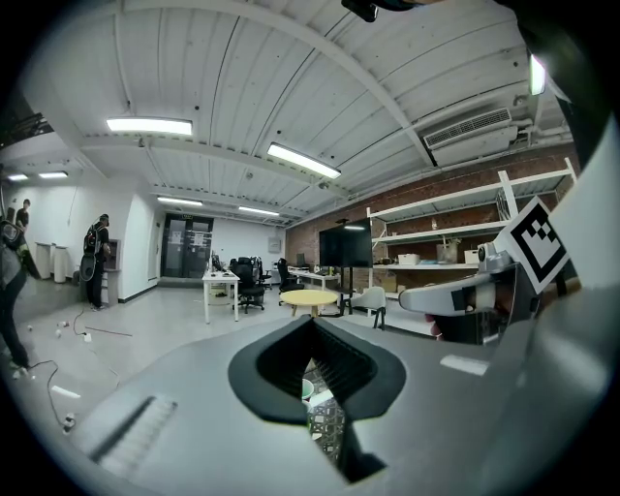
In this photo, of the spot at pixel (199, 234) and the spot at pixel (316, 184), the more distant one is the spot at pixel (199, 234).
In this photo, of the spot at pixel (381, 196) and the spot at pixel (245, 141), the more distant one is the spot at pixel (381, 196).
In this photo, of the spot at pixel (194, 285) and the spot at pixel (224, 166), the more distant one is the spot at pixel (194, 285).
